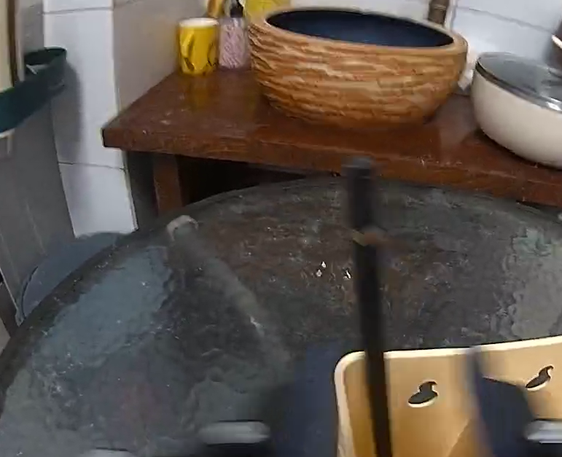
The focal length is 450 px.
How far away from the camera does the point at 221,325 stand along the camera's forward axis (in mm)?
376

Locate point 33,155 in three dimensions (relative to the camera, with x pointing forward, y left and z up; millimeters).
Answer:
(744, 477, 132)

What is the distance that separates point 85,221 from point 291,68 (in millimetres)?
563

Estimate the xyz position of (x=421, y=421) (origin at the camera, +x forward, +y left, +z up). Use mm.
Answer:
(188, -62, -91)

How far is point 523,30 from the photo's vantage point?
859 mm

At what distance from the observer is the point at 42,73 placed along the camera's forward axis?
592 millimetres

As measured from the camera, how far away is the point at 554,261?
1.461ft

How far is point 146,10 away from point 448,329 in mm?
740

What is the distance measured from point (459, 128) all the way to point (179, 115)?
1.595ft

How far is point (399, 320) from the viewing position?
0.381 meters

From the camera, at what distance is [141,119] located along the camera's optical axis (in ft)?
2.360

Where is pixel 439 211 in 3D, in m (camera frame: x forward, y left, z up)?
(0.523, -0.193, 0.021)

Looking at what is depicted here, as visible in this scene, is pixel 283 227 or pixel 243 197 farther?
pixel 243 197

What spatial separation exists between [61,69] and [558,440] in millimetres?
775

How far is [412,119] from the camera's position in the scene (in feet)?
2.255

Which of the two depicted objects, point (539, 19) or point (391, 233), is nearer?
point (391, 233)

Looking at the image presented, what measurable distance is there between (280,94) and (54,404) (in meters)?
0.543

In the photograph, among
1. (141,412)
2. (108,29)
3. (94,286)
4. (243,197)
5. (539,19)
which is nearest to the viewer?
(141,412)

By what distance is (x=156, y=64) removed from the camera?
2.753 ft

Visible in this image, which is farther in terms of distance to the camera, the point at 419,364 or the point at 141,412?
the point at 141,412

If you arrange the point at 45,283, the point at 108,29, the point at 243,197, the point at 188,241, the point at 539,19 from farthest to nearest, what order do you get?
the point at 539,19 > the point at 45,283 > the point at 108,29 > the point at 243,197 > the point at 188,241

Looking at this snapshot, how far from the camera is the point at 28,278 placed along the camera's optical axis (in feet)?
2.542

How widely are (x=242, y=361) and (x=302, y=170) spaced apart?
0.382 m
